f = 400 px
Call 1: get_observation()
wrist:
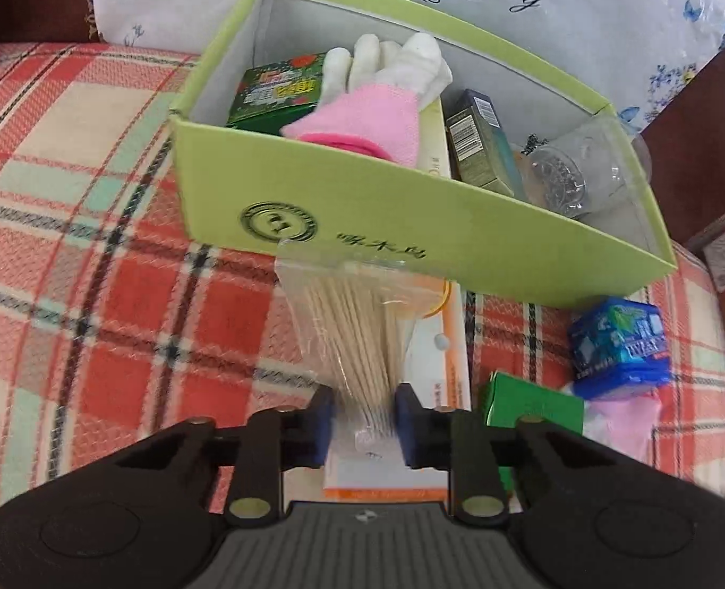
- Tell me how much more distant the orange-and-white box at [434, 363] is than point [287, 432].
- 92 mm
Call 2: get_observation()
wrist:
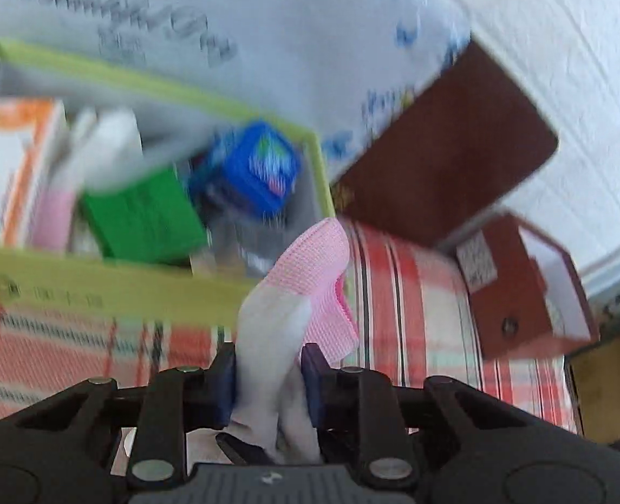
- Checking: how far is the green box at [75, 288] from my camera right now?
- 203 mm
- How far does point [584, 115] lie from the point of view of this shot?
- 377 mm
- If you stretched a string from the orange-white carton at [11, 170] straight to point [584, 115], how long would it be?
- 551 mm
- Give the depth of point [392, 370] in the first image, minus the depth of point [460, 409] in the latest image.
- 71 mm
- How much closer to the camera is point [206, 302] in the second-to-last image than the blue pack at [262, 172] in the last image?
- 95 mm
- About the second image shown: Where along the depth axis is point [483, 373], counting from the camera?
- 489 mm
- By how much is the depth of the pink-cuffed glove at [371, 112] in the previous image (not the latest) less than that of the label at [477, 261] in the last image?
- 373 mm
